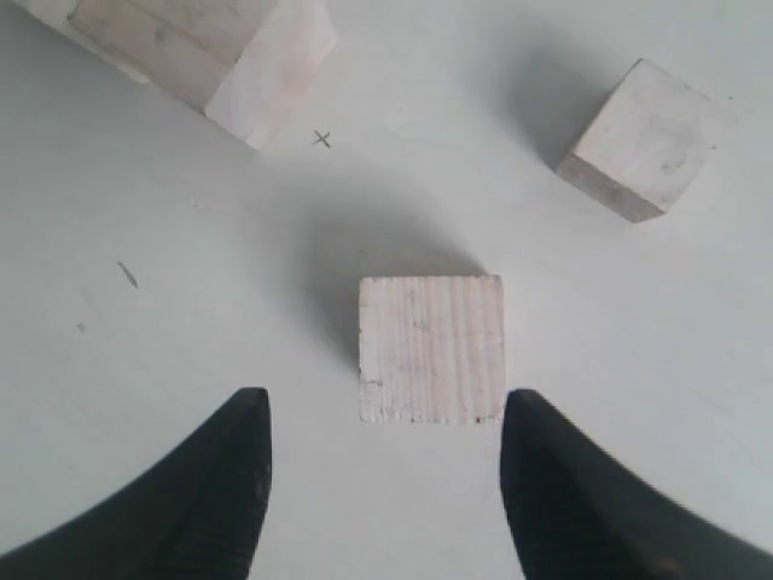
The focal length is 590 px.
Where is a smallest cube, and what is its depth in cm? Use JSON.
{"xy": [640, 138], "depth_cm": 20.4}
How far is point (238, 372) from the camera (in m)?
0.26
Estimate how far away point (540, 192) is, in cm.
24.7
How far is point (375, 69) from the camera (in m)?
0.26
